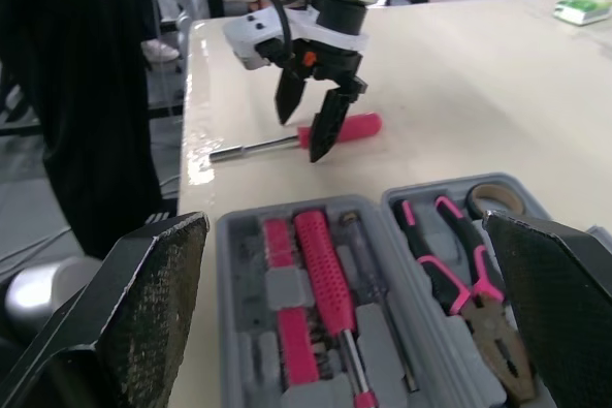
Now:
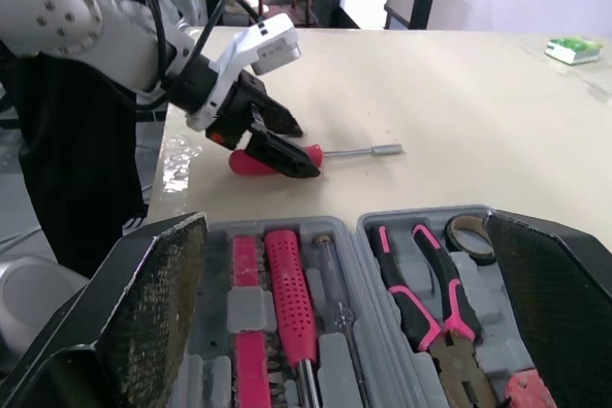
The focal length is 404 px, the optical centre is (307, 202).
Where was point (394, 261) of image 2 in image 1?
[420, 233]
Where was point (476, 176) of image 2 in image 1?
[492, 145]
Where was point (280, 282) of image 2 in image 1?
[313, 260]
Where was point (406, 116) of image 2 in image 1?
[418, 91]
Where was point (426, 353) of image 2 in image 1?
[458, 316]
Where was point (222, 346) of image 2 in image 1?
[265, 323]
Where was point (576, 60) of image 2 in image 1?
[586, 20]
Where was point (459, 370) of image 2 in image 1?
[491, 329]
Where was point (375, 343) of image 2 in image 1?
[409, 310]
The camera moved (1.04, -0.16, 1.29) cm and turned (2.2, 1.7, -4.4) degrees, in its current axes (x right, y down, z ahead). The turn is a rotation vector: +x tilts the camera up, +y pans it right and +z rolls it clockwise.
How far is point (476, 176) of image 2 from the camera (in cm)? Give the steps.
Same point in image 1: (492, 145)
Lens distortion: small
Without the rotation = (492, 145) rotated by (-2.2, -1.7, 4.4) degrees = (480, 175)
Disparity in x = 480 - 476 = 4 px, too small to triangulate
Estimated depth ~ 39.0 cm
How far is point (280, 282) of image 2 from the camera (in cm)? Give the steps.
Same point in image 1: (313, 260)
Lens distortion: small
Without the rotation = (313, 260) rotated by (-2.2, -1.7, 4.4) degrees = (296, 276)
Disparity in x = 296 - 280 = 16 px
Pixels from centre = 296 - 307 = -11 px
Depth = (focal length * move right - pixels from centre * move ahead) / disparity = (404 * 1.04 - (-11) * 1.29) / 16 = (420.16 - (-14.19)) / 16 = 434.35 / 16 = 27.1 cm
